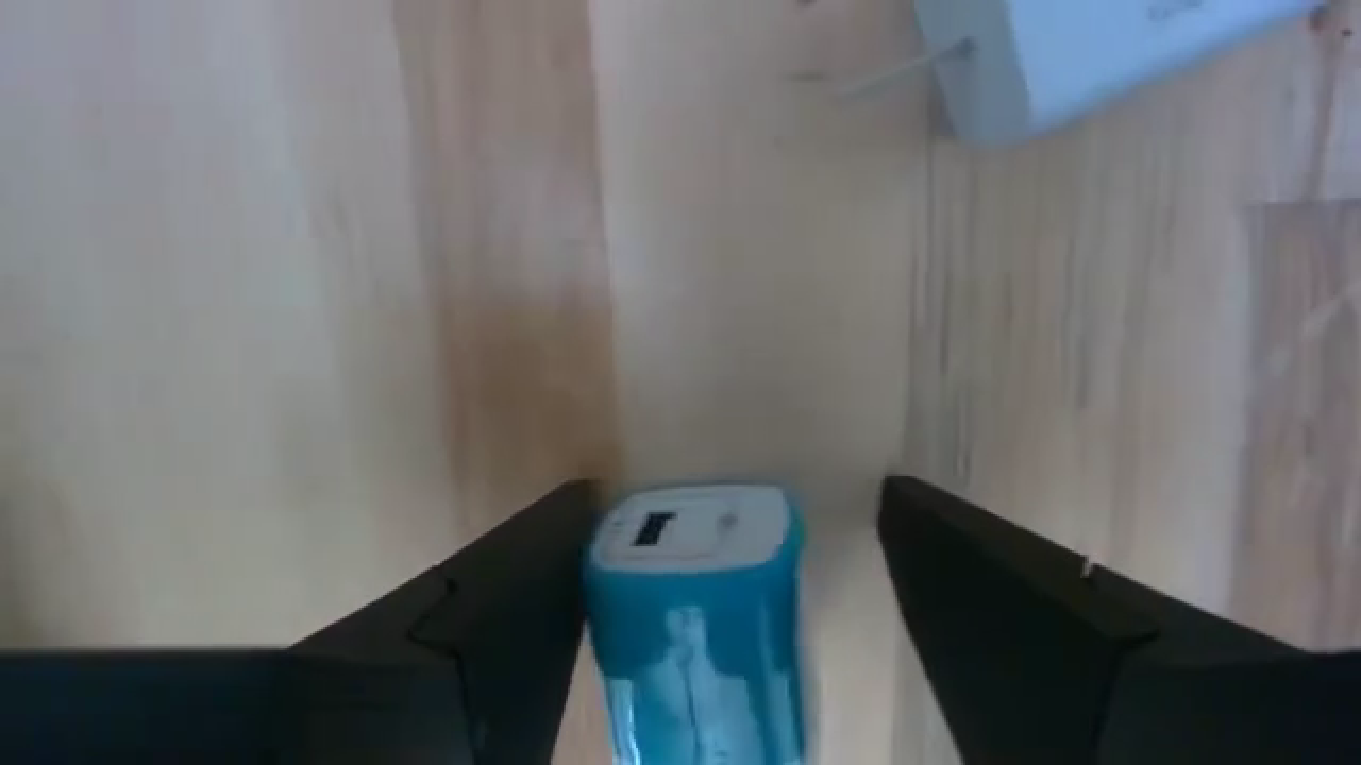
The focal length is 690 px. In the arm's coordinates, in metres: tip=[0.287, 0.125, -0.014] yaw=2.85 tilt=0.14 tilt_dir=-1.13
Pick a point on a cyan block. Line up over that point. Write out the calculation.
Cyan block: pixel (696, 619)
Where the gripper would land: (748, 509)
Offset right in the picture ~ -0.005 m
Offset up in the picture ~ 0.000 m
Picture right, in the arm's axes = (cos(yaw), sin(yaw)) = (cos(2.85), sin(2.85)) = (-0.958, 0.287)
Picture up, in the arm's axes = (-sin(yaw), cos(yaw)) = (-0.287, -0.958)
Move = offset right * picture right + offset up * picture up = -0.005 * (-0.958, 0.287) + 0.000 * (-0.287, -0.958) = (0.005, -0.001) m
New position = tip + move = (0.287, 0.125) + (0.005, -0.001) = (0.292, 0.124) m
Length of the move = sqrt(0.005**2 + (-0.001)**2) = 0.005 m
Lined up before moving (within 0.02 m)? 0.005 < 0.02, so yes
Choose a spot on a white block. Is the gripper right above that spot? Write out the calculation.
White block: pixel (1085, 54)
Where the gripper would land: (748, 509)
Offset right in the picture ~ 0.034 m
Offset up in the picture ~ 0.061 m
Picture right, in the arm's axes = (cos(yaw), sin(yaw)) = (cos(2.85), sin(2.85)) = (-0.958, 0.287)
Picture up, in the arm's axes = (-sin(yaw), cos(yaw)) = (-0.287, -0.958)
Move = offset right * picture right + offset up * picture up = 0.034 * (-0.958, 0.287) + 0.061 * (-0.287, -0.958) = (-0.050, -0.049) m
New position = tip + move = (0.287, 0.125) + (-0.050, -0.049) = (0.237, 0.076) m
Length of the move = sqrt((-0.050)**2 + (-0.049)**2) = 0.070 m
Lined up (within 0.02 m)? 0.070 >= 0.02, so no
